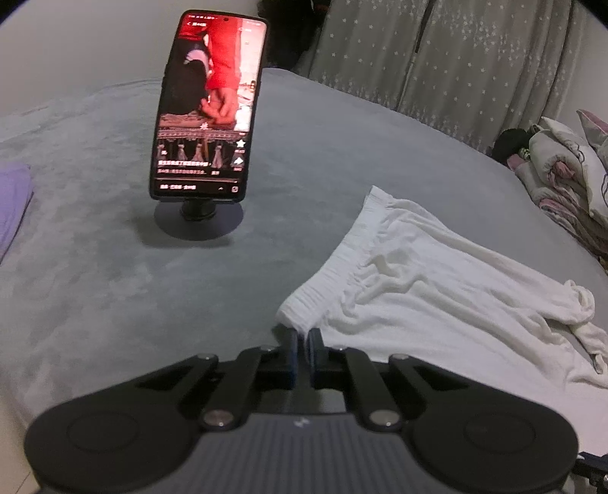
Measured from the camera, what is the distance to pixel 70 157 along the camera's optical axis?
26.7 cm

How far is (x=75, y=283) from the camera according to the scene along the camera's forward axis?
0.150 m

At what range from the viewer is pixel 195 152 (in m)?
0.178

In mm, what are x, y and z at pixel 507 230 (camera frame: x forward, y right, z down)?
(424, 385, -66)

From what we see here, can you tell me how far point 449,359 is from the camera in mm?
170

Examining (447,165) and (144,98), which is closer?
(144,98)

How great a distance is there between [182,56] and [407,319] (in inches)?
9.91

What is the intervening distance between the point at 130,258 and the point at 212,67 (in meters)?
0.152

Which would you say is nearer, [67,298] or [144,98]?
[67,298]

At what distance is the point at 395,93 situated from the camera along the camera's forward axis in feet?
6.321

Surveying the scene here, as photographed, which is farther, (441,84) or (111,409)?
(441,84)

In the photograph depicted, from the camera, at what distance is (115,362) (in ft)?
0.409

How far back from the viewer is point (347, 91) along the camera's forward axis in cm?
206.0

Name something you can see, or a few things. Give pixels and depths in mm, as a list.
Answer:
- grey bed cover (113, 285): 160 mm
- round stand (199, 211): 225 mm

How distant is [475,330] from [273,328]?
16.7 cm

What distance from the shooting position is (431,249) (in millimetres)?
276

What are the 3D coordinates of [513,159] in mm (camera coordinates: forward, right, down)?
(1343, 1357, -681)

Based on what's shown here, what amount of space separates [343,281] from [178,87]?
7.19 inches
